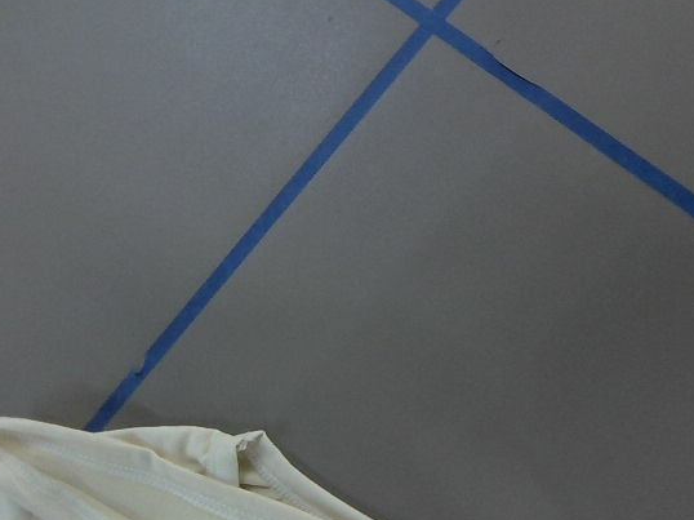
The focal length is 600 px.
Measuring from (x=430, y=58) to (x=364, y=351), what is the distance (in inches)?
6.67

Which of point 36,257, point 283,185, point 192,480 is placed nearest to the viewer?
point 192,480

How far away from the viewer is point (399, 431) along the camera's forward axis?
31.1 cm

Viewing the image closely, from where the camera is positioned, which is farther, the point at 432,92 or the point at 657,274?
the point at 432,92

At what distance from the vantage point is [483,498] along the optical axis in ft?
0.972

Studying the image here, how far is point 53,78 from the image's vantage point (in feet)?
1.307

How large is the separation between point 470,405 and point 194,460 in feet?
0.506

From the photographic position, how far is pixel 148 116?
37.7cm

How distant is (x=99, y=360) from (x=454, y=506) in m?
0.218

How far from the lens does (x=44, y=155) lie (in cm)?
38.9

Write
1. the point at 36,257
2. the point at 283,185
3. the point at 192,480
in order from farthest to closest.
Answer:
the point at 36,257 → the point at 283,185 → the point at 192,480

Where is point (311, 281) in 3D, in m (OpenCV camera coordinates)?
(-0.020, 0.012, 0.335)

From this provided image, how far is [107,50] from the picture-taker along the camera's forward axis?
392 millimetres

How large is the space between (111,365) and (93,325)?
27mm

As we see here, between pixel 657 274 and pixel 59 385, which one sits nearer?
pixel 657 274

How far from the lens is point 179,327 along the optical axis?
1.134 ft

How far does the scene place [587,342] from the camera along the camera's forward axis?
298mm

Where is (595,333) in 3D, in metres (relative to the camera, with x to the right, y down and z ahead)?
(0.125, 0.037, 0.298)

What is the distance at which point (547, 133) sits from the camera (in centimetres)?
31.9

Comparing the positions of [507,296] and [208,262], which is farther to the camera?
[208,262]

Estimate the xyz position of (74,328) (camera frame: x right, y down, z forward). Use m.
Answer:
(-0.165, 0.041, 0.361)

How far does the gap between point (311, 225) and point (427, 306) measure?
0.265ft

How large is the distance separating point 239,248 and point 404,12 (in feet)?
0.549
